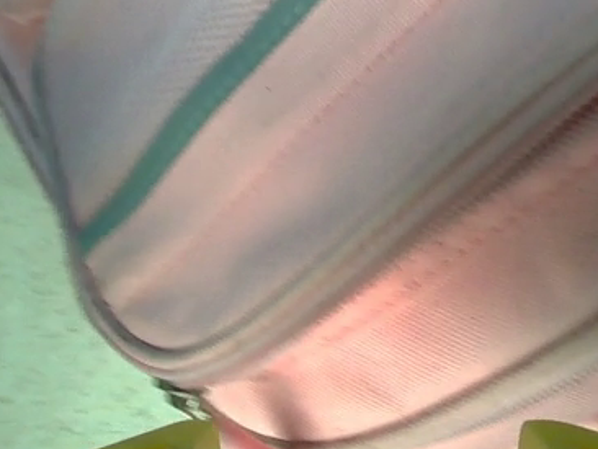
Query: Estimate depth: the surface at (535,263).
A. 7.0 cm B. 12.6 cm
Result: B. 12.6 cm
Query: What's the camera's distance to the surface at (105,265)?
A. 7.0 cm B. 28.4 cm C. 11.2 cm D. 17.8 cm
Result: D. 17.8 cm
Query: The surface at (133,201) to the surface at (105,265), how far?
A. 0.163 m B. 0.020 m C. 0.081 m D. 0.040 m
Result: B. 0.020 m
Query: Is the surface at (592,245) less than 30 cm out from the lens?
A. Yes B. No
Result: A. Yes
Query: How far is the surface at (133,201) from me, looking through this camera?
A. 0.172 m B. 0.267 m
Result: A. 0.172 m
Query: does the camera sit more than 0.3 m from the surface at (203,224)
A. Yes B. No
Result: B. No
